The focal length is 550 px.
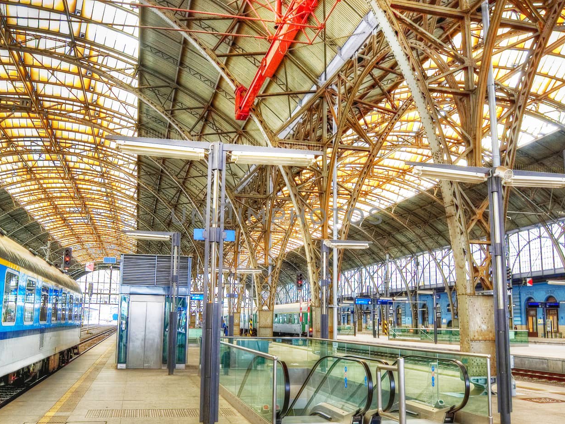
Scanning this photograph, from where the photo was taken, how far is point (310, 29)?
701 inches

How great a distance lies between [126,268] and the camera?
777 inches

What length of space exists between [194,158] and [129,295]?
1099 cm

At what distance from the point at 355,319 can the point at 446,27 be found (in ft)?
119

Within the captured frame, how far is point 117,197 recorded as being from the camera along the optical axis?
56.4 metres

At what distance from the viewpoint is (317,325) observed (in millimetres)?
22335

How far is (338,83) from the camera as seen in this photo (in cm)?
1926

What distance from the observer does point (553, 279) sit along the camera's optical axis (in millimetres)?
42048

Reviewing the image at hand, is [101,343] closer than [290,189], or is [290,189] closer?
[290,189]

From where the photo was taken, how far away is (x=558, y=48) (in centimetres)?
2450

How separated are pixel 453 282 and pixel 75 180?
123ft

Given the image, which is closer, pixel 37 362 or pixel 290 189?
pixel 37 362

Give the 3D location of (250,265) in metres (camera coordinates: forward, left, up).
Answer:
(36.40, 2.08, -3.53)

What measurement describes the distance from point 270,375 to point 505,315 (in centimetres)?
443

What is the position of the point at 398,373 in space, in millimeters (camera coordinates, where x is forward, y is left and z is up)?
(8306, -1736, -2411)

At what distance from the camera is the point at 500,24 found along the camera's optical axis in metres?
11.8

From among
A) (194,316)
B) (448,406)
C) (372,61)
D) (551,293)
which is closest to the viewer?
(448,406)

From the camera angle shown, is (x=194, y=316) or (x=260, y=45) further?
(x=194, y=316)

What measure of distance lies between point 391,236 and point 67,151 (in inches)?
1292

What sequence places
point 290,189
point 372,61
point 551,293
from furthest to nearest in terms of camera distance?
point 551,293 → point 290,189 → point 372,61

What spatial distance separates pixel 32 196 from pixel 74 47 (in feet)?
114

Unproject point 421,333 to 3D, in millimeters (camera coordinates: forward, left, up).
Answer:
(40613, -10154, -8872)

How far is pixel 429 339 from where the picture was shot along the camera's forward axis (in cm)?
3899
